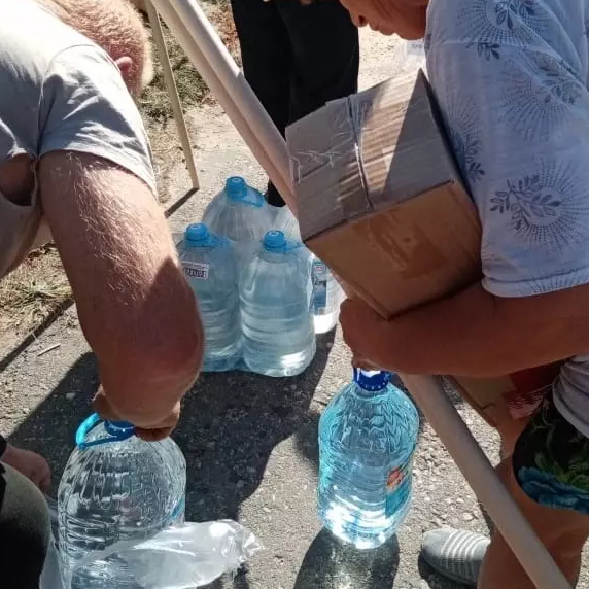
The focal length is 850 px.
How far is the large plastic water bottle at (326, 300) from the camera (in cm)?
305.7
